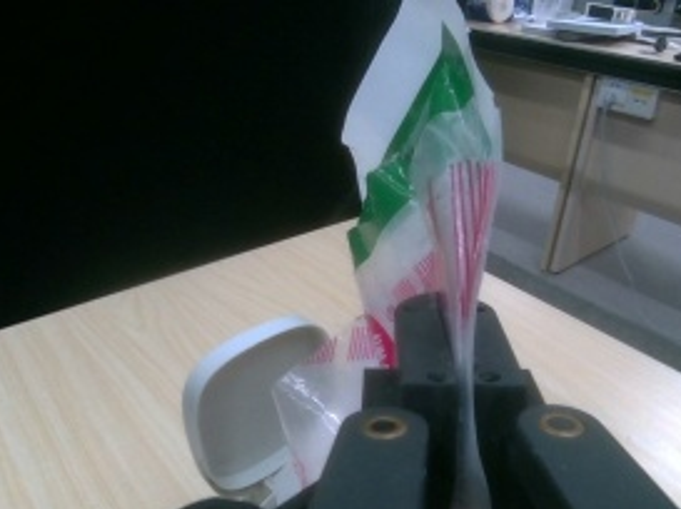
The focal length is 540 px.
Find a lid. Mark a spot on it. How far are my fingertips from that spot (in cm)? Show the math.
Where the fingertips would meet: pixel (430, 331), depth: about 11.2 cm
Lid: pixel (235, 440), depth: about 24.2 cm
Ahead = object depth - fingertip depth = 24.2 - 11.2 = 13.0 cm
Right of the fingertips: about -7.7 cm
Down from the fingertips: about 5.6 cm
Distance = sqrt(ahead^2 + right^2 + down^2) = sqrt(13.0^2 + (-7.7)^2 + 5.6^2) = 16.1 cm
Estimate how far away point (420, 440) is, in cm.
6.7
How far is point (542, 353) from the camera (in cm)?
52.5
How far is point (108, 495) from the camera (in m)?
0.36
